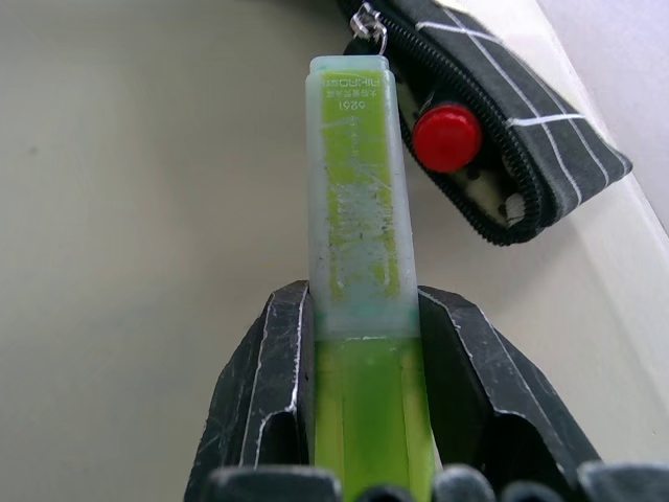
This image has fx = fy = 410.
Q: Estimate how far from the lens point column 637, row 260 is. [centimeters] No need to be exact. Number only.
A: 19
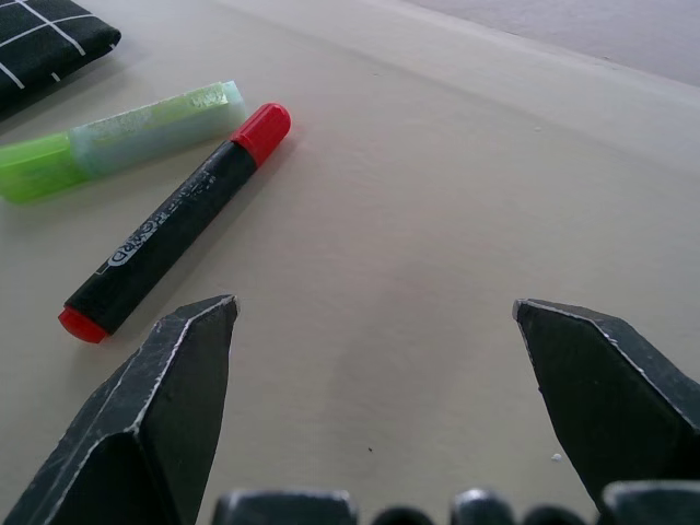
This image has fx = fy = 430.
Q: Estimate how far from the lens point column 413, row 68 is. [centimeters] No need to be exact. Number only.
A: 22
